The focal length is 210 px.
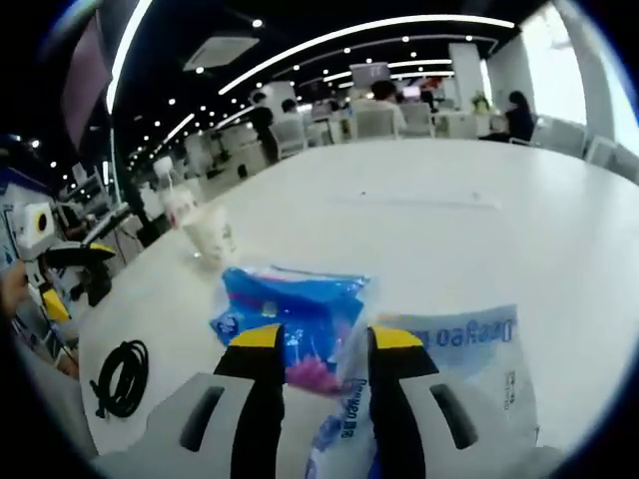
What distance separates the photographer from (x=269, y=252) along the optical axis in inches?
10.83

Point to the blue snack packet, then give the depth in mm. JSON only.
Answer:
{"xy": [289, 314], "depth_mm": 153}

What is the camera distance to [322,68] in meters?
3.889

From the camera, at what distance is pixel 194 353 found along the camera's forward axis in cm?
15.2

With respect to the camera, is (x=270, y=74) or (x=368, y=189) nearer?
(x=368, y=189)

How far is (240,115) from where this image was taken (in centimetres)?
404.5

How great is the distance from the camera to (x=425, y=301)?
154mm

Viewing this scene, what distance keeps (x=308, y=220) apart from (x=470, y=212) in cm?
24.6

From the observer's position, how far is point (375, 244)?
237 mm

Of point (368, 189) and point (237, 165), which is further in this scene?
point (237, 165)

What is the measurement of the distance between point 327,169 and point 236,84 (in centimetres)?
473.0

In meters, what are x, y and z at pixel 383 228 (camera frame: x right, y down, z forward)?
(0.076, -0.009, 0.262)

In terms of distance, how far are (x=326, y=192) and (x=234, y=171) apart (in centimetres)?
453.1

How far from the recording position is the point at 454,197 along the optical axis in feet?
0.933

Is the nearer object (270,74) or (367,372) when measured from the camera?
(367,372)

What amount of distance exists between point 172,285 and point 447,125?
9.808 feet

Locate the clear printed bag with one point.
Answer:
[449,359]

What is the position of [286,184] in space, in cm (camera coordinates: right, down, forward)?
(-10.0, -13.6, 54.5)

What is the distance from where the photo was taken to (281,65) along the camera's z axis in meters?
3.602
